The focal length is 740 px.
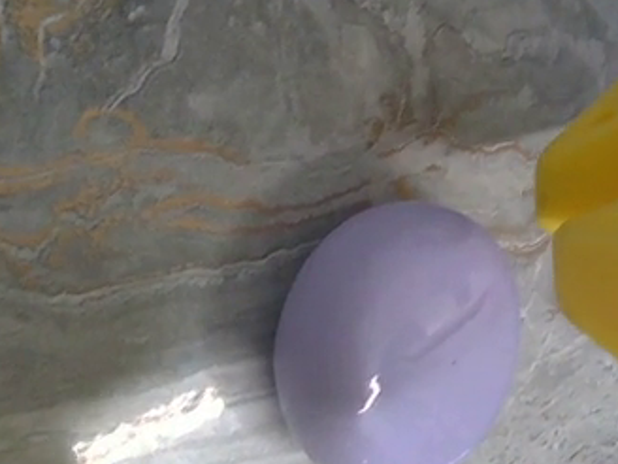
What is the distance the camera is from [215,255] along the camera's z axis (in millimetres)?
114

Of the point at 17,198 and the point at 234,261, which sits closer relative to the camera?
the point at 17,198

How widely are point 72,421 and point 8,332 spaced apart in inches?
0.62

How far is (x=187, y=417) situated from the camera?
114mm

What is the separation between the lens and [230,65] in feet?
0.37

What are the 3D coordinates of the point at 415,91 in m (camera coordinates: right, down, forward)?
(0.020, -0.026, 0.136)

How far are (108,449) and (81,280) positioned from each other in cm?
2.5

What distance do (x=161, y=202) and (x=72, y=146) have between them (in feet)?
0.05

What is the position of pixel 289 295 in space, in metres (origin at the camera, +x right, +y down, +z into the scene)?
(-0.003, 0.010, 0.121)

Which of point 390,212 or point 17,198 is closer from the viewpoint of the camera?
point 17,198

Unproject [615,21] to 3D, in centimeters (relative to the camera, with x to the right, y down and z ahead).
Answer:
(7.5, -5.1, 17.6)

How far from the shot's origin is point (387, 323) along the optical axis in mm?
115

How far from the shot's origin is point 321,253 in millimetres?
121

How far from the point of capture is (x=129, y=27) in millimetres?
101

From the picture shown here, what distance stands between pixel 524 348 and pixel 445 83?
0.218 ft

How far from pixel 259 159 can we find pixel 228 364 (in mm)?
33

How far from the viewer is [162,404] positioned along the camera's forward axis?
11.1 cm

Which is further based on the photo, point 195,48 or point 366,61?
point 366,61

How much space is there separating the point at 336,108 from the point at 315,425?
5.2cm

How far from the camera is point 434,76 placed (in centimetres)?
13.9

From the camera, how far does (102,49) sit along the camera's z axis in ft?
0.33
